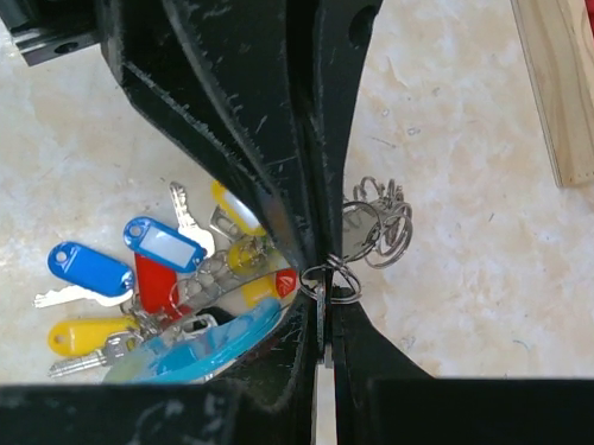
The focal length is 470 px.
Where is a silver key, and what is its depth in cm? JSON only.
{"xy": [189, 228], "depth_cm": 28.9}
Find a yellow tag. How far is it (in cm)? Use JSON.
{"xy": [75, 337], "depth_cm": 26.5}
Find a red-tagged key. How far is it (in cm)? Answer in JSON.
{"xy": [284, 278], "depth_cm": 30.4}
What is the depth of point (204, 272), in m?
0.292
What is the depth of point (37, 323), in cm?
26.3
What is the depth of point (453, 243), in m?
0.351
